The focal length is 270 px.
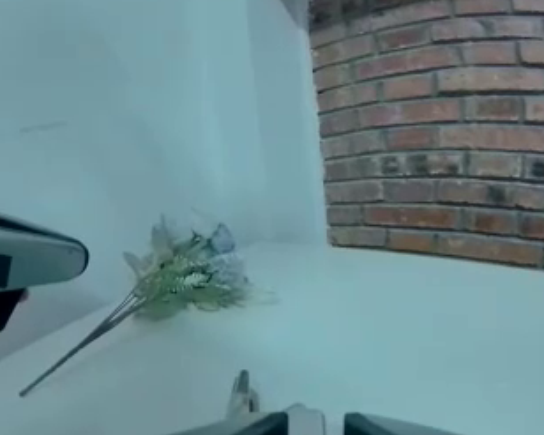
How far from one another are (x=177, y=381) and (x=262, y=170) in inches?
18.51

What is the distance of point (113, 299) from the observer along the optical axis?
1.564 ft

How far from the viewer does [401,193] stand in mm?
599

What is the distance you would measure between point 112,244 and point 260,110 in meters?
0.41

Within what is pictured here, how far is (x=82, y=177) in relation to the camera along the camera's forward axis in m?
0.46

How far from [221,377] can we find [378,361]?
0.13m

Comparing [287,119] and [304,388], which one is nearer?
[304,388]

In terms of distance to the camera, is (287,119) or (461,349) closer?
(461,349)

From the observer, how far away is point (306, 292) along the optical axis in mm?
326

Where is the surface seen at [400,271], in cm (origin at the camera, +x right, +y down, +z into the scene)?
(18.2, 7.1, 34.6)

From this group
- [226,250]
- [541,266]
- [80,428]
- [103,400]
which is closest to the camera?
[80,428]

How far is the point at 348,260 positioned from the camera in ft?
1.37

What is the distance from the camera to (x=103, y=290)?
0.47 meters

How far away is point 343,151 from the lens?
0.69 meters

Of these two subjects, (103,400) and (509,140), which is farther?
(509,140)

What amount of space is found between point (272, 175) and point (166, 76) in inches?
13.04

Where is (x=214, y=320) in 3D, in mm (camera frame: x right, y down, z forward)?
(-68, 114, 285)

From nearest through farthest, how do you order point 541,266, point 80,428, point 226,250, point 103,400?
point 80,428, point 103,400, point 226,250, point 541,266

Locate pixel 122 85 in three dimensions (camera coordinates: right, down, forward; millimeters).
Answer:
(-303, -277, 518)

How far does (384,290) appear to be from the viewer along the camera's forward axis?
0.30m

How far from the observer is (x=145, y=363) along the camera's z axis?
222 mm

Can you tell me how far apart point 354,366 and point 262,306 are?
147 millimetres

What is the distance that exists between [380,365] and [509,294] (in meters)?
0.21
